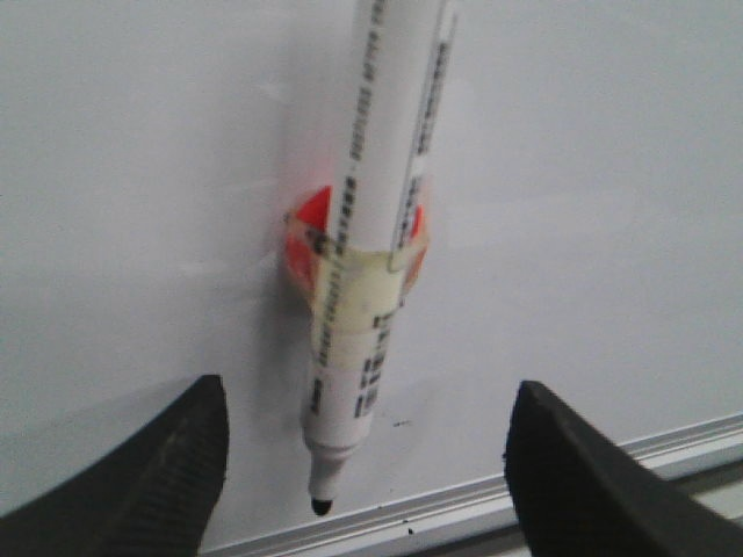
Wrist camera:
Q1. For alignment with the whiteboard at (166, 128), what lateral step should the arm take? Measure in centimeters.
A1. Roughly 3.6 cm left for the whiteboard at (166, 128).

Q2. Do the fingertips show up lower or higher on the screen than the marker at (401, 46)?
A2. In the frame, the fingertips appear lower than the marker at (401, 46).

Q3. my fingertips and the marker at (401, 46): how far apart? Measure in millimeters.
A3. I'd put it at 72 mm.

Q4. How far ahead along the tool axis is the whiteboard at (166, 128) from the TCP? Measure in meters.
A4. Looks like 0.006 m.

